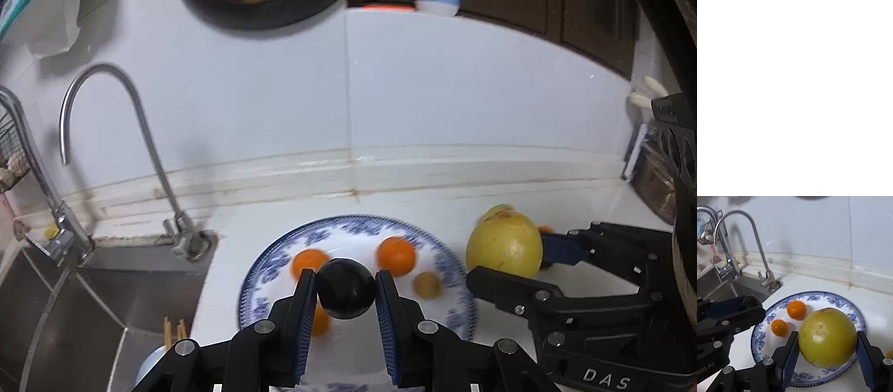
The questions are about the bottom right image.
- Depth of point (x=867, y=343) from the viewer? Answer in millimeters.
- 87 mm
- Estimate the distance between the camera and the large yellow-green citrus at pixel (x=827, y=337). Answer in millimeters.
- 91 mm
- How far is point (x=747, y=302) from where the picture was taken? Answer in millimeters.
- 159 mm
- What's the spatial distance between point (x=867, y=343) and the large yellow-green citrus at pixel (x=827, y=337)? Answer in millimeters.
- 30 mm
- Measure how much further back point (x=785, y=293) is relative to point (x=752, y=360). Answer in millimeters.
- 146 mm
- Check: point (x=826, y=332) nearer than 41 mm to camera? Yes or no?
- no
- What's the straight distance from point (x=785, y=293) over to point (x=747, y=302)? Answer in millimeters.
- 233 mm
- which one closer to camera, point (x=825, y=240) or point (x=758, y=252)?
- point (x=825, y=240)
